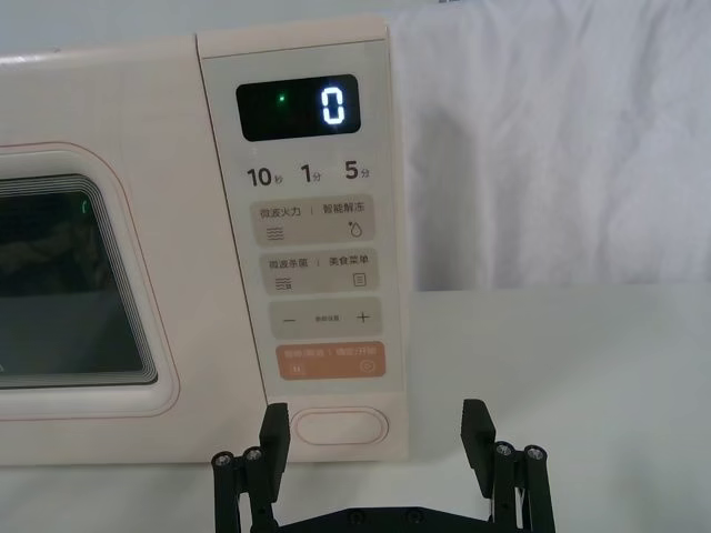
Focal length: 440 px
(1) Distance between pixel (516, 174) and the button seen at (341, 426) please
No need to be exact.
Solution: 39 cm.
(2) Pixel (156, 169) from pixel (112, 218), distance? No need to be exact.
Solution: 4 cm.
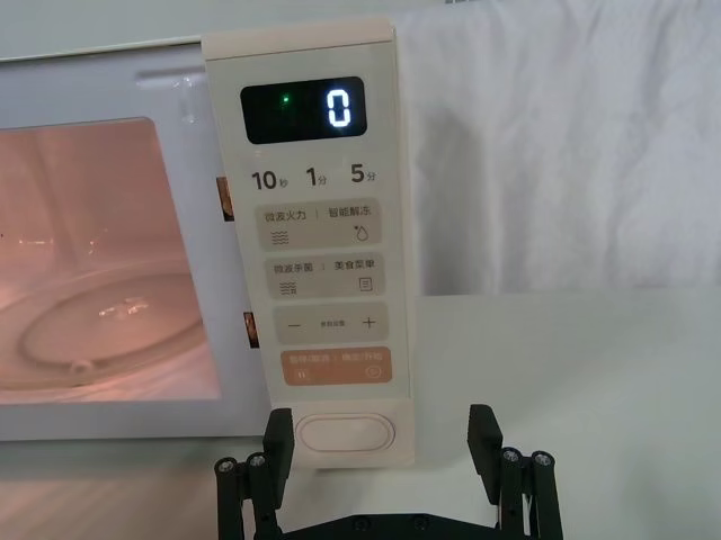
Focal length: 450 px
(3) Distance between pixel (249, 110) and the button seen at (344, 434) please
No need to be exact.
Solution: 18 cm.
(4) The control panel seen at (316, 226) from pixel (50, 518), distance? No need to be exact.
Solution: 25 cm.
